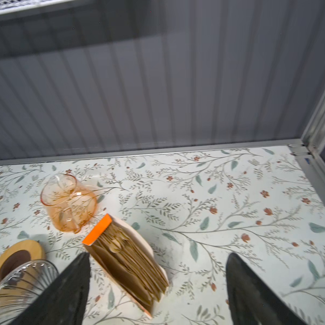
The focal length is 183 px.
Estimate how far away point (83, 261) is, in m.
0.084
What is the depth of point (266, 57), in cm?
37.8
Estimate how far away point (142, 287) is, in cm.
27.3
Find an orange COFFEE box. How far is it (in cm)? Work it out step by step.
Location: (130, 261)
Edge pixels: (96, 224), (162, 295)
Apparent span = √((162 - 96)² + (295 - 224)²) = 97 px
Actual span ≈ 15.5 cm
Depth = focal length · actual span / apparent span = 183 · 15.5 / 97 = 29.2 cm
